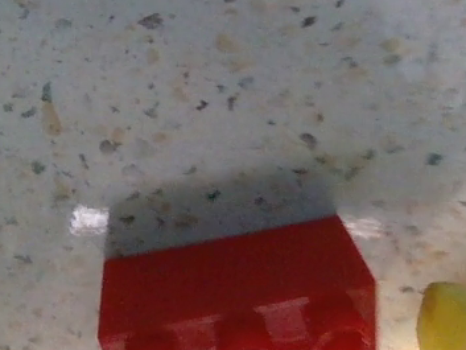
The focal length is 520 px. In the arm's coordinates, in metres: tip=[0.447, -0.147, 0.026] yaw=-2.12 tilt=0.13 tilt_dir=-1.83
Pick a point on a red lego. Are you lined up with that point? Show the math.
Red lego: at (239, 324)
Spot straight below the gripper: (199, 307)
Error right in the image: about 0.006 m
Error up in the image: about 0.002 m
Image right, in the arm's axes = (cos(yaw), sin(yaw)) = (cos(-2.12), sin(-2.12)) = (-0.522, -0.853)
Image up, in the arm's axes = (-sin(yaw), cos(yaw)) = (0.853, -0.522)
Move = error right * image right + error up * image up = 0.006 * (-0.522, -0.853) + 0.002 * (0.853, -0.522) = (-0.001, -0.006) m
Target = tip + move = (0.447, -0.147) + (-0.001, -0.006) = (0.446, -0.153) m
Length of the move = sqrt((-0.001)^2 + (-0.006)^2) = 0.006 m
Lined up (within 0.02 m)? 0.006 < 0.02, so yes
